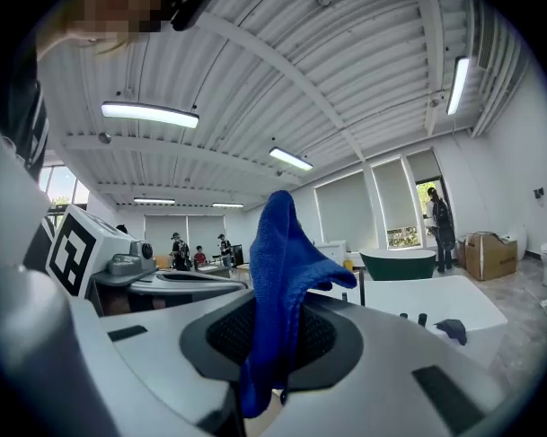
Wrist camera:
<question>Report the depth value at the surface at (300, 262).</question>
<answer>10 cm</answer>
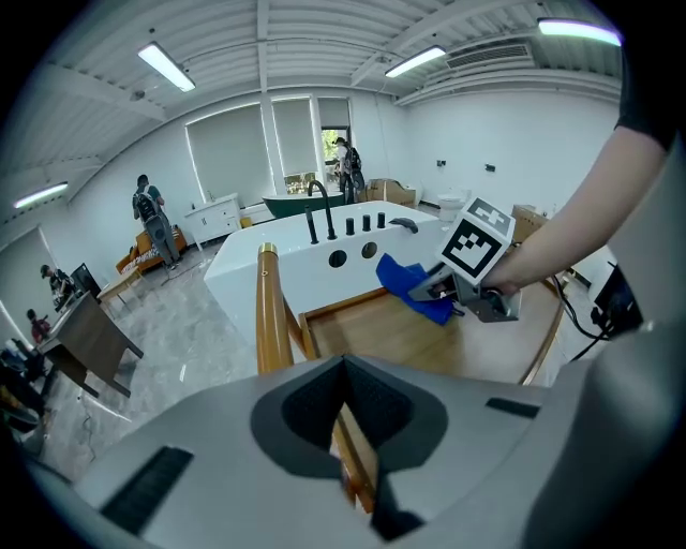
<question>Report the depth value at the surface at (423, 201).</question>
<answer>364 cm</answer>
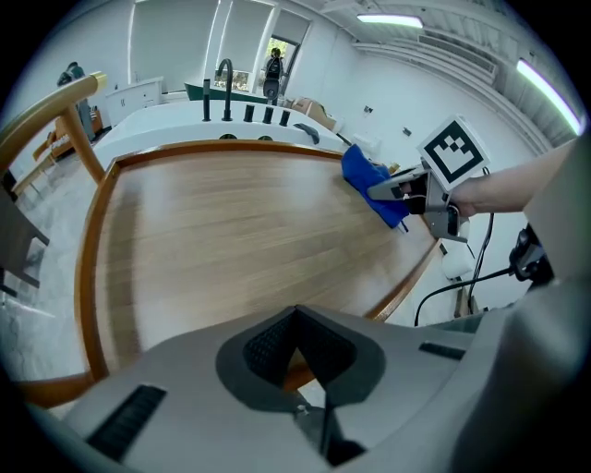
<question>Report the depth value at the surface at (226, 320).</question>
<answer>9 cm</answer>
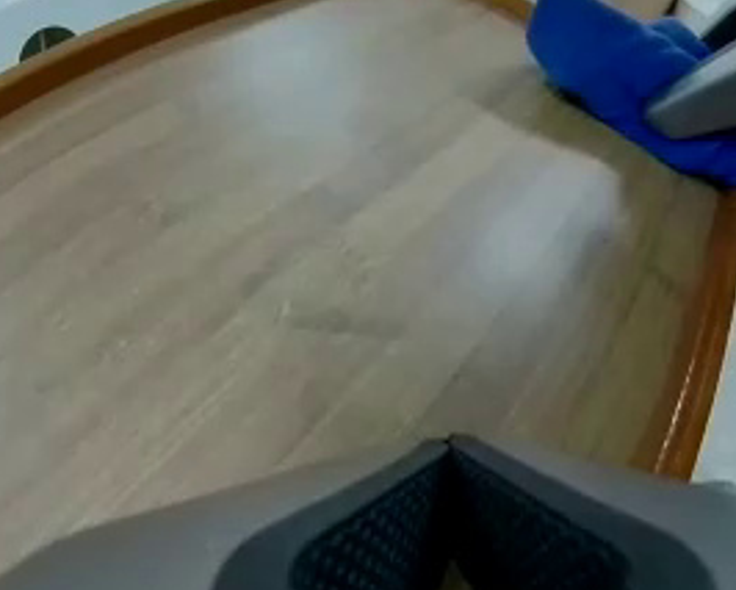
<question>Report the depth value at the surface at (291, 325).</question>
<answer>13 cm</answer>
